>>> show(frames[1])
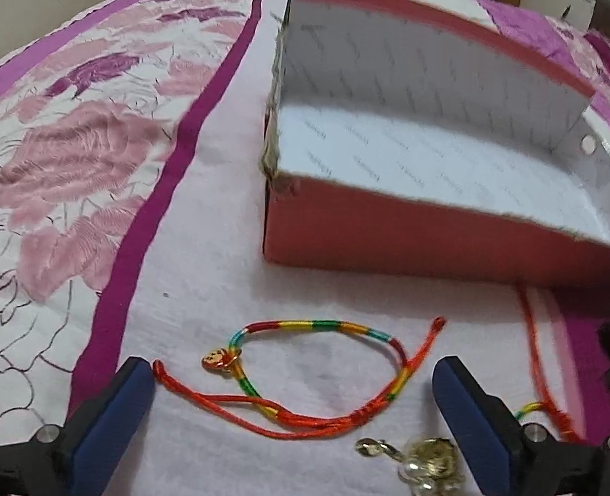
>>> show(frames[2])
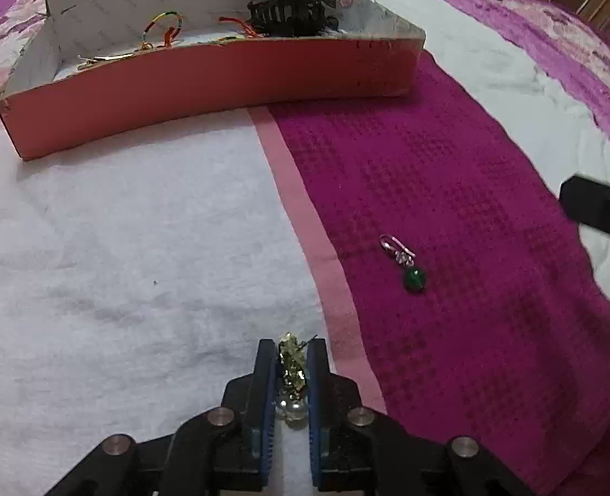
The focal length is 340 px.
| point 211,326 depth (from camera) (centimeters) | 11.5 |
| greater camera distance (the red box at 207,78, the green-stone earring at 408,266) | red box |
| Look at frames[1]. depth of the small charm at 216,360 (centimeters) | 10.9 |
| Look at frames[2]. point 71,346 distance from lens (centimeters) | 10.1 |
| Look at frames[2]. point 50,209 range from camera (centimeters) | 13.1 |
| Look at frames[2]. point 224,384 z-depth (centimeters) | 10.5 |
